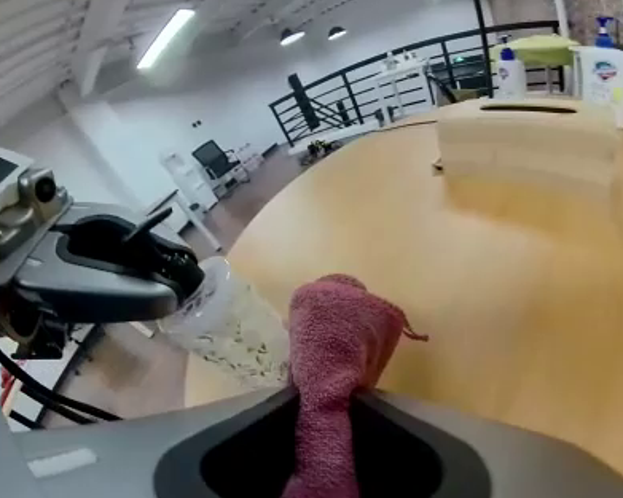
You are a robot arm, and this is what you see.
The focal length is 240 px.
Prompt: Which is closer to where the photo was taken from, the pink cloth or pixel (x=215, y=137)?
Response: pink cloth

